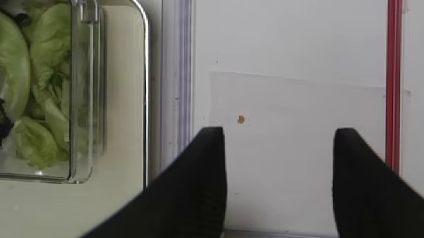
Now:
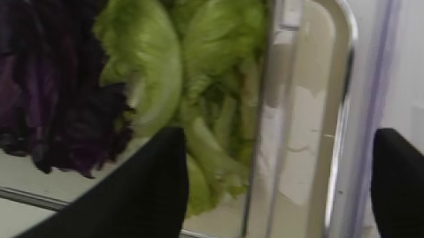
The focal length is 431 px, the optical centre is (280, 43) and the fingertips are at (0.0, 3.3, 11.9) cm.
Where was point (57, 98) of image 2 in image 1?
out of view
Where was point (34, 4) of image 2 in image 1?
out of view
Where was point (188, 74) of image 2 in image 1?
[36, 68]
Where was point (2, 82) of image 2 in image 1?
out of view
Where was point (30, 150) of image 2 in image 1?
out of view
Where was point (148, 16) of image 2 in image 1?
[5, 31]
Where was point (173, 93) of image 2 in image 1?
[25, 83]
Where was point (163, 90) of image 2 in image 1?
[18, 82]
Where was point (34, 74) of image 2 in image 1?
out of view
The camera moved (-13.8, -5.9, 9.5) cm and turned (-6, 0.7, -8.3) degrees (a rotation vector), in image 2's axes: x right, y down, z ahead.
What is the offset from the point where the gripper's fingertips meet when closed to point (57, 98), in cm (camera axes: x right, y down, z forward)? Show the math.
Match in image 1: out of view, so can't triangulate
Estimated depth: about 24.3 cm
Right of the camera = (x - centre x) * depth / focal length = (57 - 280) * 24.3 / 431 = -12.6 cm
Down from the camera = (y - centre y) * depth / focal length = (98 - 43) * 24.3 / 431 = 3.1 cm
Offset = (right, down, depth) - fingertips = (-12.6, 3.1, 24.3) - (0.0, 3.3, 11.9) = (-12.6, -0.2, 12.4) cm
Between the fingers? no
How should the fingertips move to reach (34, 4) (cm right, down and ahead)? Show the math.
Match in image 1: out of view, so can't triangulate
Estimated depth: about 23.0 cm
Right of the camera: about -12.9 cm
Down from the camera: about -2.0 cm
Offset = (right, down, depth) - fingertips = (-12.9, -2.0, 23.0) - (0.0, 3.3, 11.9) = (-12.9, -5.3, 11.1) cm
Between the fingers? no
